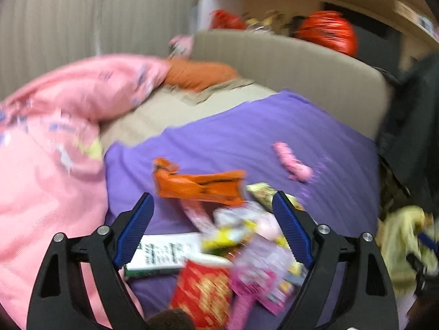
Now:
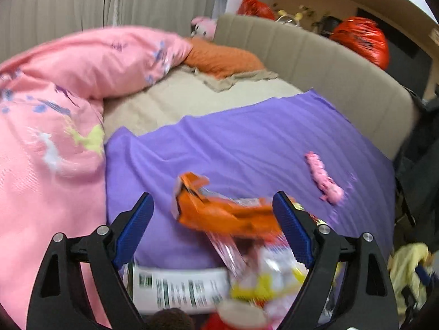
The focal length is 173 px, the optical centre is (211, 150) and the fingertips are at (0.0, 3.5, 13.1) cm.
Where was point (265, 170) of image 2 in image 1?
[236, 161]
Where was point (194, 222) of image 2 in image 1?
[170, 194]
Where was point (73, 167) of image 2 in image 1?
[82, 168]
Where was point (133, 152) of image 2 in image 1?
[126, 159]
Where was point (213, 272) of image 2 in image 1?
[188, 235]
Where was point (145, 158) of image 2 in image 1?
[136, 162]
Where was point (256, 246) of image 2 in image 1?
[218, 209]
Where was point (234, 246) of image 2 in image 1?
[202, 212]
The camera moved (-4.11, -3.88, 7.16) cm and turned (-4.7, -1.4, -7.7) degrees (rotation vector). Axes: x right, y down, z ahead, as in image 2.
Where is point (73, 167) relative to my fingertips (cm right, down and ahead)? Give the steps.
Same point in image 1: (82, 168)
Lens distortion: too large to triangulate
Estimated depth ≈ 16.5 cm
Right of the camera ≈ -17.3 cm
Down from the camera ≈ 2.1 cm
From the fingertips = (right, down, depth) − fingertips = (-17.3, 2.1, 16.5) − (0.0, 3.5, 13.1) = (-17.3, -1.4, 3.4) cm
Between the fingers? no
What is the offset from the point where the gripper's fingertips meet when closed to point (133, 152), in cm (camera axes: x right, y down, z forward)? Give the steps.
Same point in image 1: (126, 159)
Lens distortion: too large to triangulate
Estimated depth ≈ 28.2 cm
Right of the camera ≈ -13.8 cm
Down from the camera ≈ 0.4 cm
From the fingertips = (right, down, depth) − fingertips = (-13.8, 0.4, 28.2) − (0.0, 3.5, 13.1) = (-13.8, -3.1, 15.1) cm
Between the fingers? no
